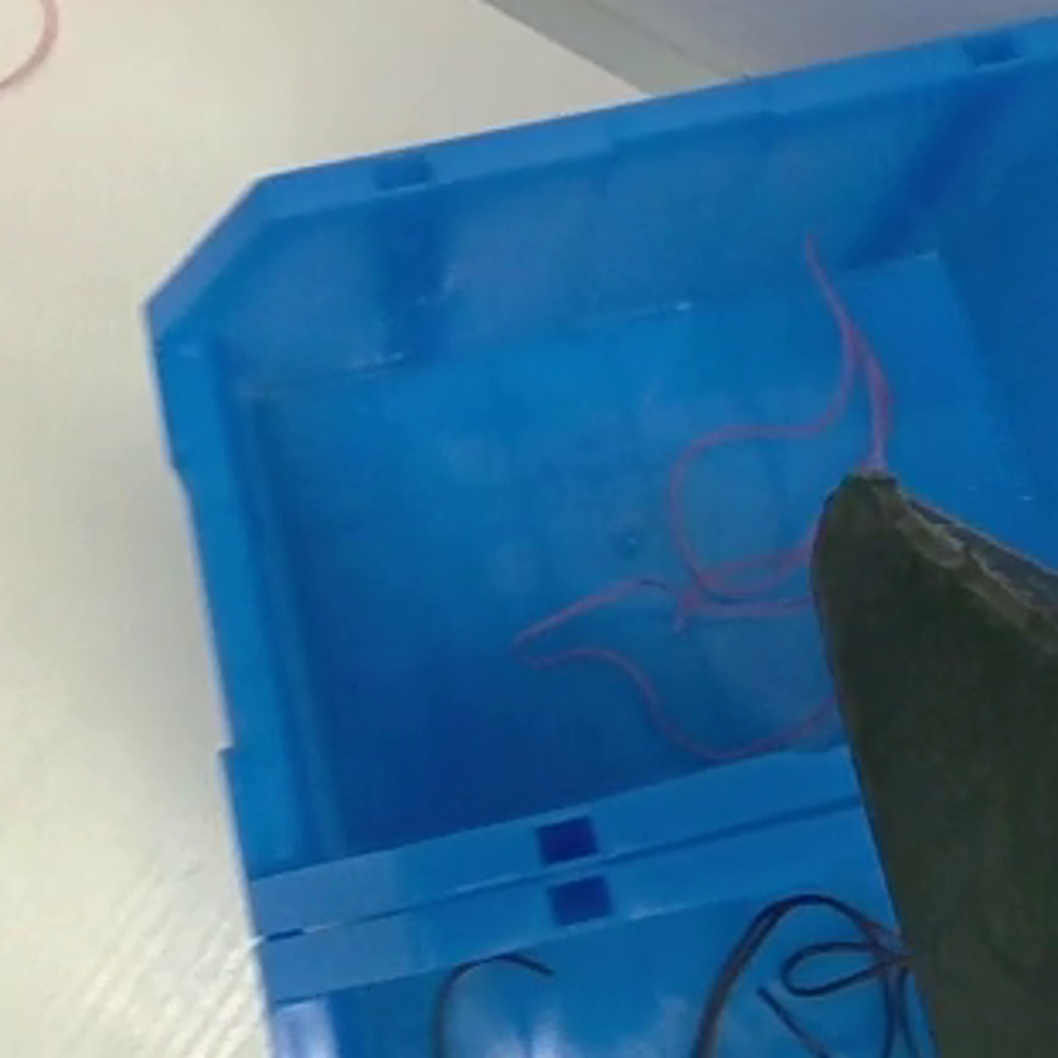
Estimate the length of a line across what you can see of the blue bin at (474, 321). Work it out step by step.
True size ≈ 15.0 cm
Edge pixels: (683, 97), (844, 800)
Apparent size = √((844 - 683)² + (800 - 97)²) = 721 px
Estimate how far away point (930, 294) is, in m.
0.421
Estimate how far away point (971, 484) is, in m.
0.401
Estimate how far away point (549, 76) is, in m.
0.454
